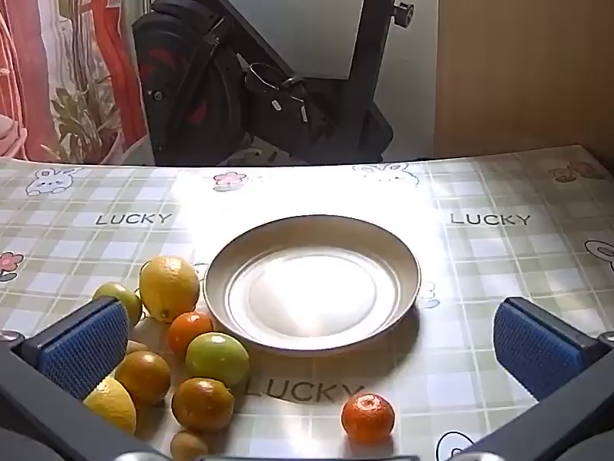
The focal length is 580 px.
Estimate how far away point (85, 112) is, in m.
1.277
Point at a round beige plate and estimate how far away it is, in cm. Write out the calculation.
Position in the image: (305, 283)
Edge pixels: (204, 283), (419, 283)
Size in pixels = 419 - 204 = 215 px
Physical size: about 19.5 cm
Depth = focal length * physical size / size in pixels = 580 * 19.5 / 215 = 52.6 cm
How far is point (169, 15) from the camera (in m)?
1.466
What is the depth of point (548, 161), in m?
0.726
